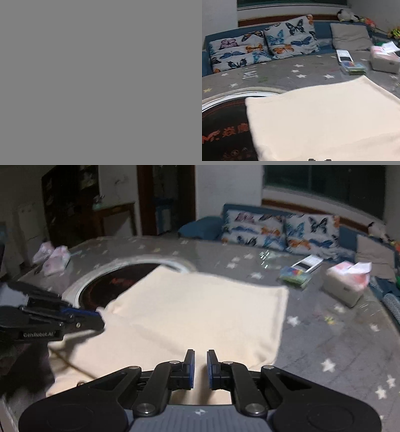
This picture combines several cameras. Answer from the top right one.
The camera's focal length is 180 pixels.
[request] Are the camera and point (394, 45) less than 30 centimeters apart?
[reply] No.
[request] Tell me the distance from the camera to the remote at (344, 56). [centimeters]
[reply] 60.2 centimeters.
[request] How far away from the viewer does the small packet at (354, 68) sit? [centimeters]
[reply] 46.9 centimeters.
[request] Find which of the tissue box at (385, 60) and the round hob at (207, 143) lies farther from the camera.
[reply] The tissue box.
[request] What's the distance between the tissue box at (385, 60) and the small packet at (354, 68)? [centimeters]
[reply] 11.2 centimeters.
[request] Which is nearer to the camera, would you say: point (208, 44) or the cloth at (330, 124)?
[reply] The cloth at (330, 124).
